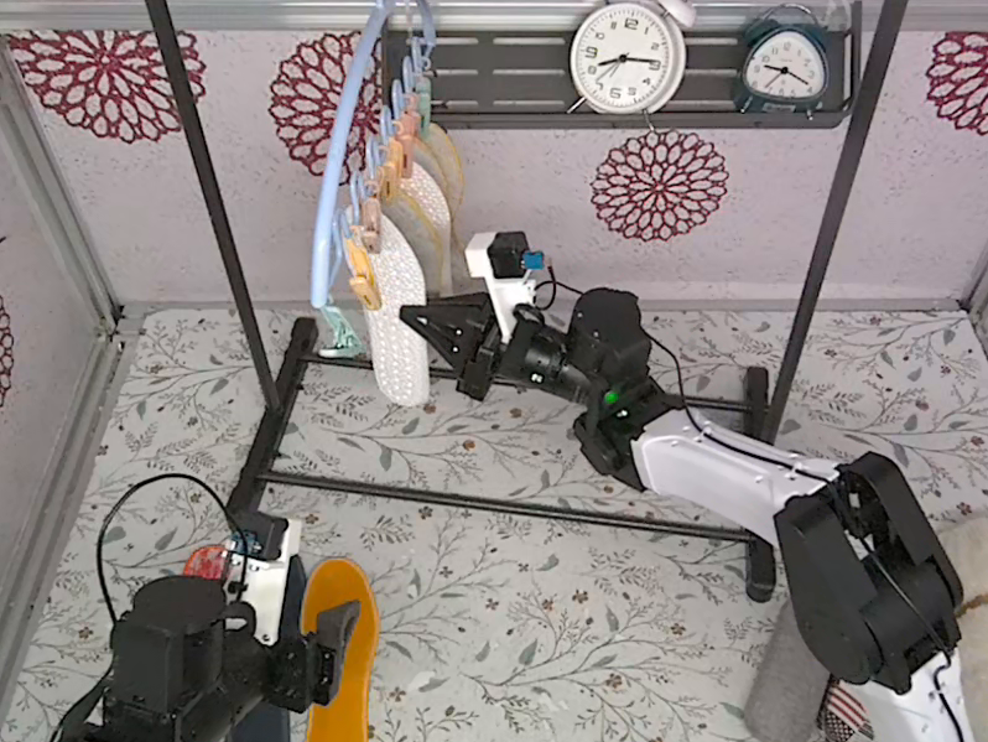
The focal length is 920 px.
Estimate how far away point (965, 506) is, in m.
1.046
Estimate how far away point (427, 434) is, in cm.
110.7
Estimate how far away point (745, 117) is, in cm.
92.4
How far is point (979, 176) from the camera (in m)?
1.130
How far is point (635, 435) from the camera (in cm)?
75.4
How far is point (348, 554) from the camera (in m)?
1.009
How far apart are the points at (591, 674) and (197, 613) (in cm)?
46.9
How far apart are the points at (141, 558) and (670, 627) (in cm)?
57.2
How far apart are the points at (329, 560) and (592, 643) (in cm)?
29.4
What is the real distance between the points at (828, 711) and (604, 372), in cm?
39.8
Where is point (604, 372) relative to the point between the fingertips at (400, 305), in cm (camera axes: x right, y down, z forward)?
17.8, 6.3, -7.7
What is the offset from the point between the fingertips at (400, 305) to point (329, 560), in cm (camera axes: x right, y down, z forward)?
-9.3, 26.1, 15.4
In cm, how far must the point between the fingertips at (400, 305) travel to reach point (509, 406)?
32.5
